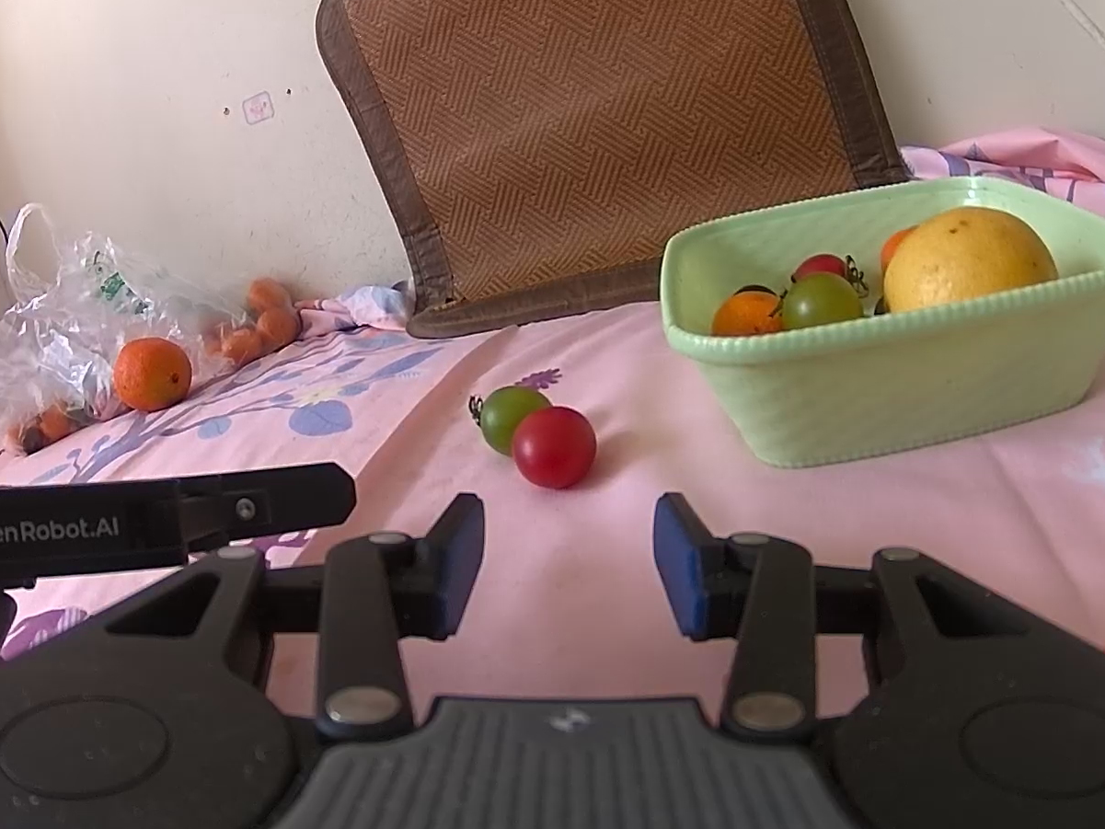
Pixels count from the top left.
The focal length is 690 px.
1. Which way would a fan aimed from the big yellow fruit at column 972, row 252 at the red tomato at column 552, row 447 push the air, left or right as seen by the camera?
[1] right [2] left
2
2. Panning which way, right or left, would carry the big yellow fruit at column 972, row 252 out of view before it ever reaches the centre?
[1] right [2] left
2
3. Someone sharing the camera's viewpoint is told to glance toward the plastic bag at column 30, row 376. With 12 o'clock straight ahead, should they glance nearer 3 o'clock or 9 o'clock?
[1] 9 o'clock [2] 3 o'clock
1
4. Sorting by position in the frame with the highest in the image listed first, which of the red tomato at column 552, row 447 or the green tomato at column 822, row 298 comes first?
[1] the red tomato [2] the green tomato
2
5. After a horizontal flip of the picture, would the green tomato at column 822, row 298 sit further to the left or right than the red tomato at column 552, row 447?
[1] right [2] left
2
